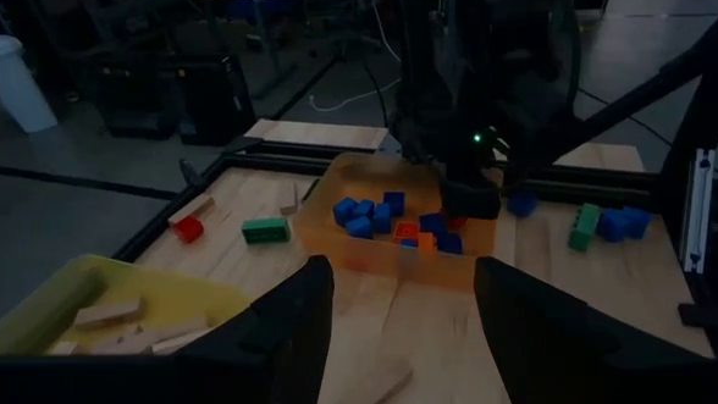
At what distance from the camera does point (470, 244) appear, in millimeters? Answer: ~522 millimeters
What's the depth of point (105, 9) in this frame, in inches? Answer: ~121.4 inches
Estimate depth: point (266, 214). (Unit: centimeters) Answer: ~64.1 centimeters
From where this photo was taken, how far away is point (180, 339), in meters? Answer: ~0.427 meters
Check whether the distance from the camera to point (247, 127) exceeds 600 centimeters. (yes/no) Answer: no
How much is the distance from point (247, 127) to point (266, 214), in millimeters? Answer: ~2100 millimeters
